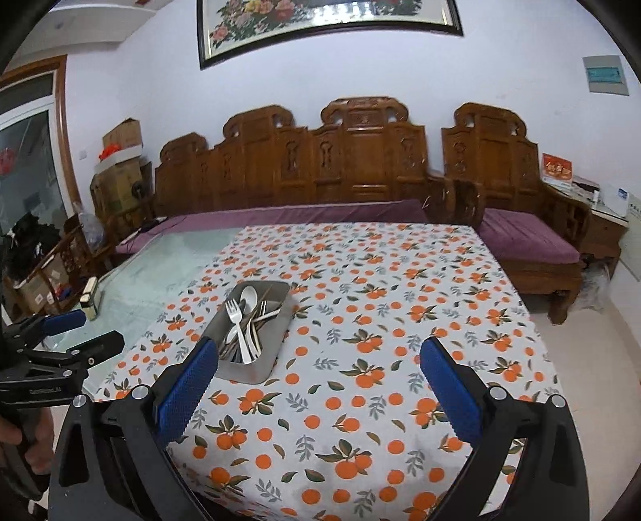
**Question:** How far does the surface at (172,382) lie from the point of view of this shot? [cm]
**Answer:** 7.5 cm.

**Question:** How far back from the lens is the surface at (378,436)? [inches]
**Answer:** 10.0 in.

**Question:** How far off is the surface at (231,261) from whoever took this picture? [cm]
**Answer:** 71.5 cm.

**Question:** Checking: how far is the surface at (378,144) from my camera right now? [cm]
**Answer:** 132.6 cm.

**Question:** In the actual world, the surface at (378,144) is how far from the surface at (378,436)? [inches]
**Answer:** 56.2 in.

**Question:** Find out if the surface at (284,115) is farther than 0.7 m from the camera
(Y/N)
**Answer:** Y.

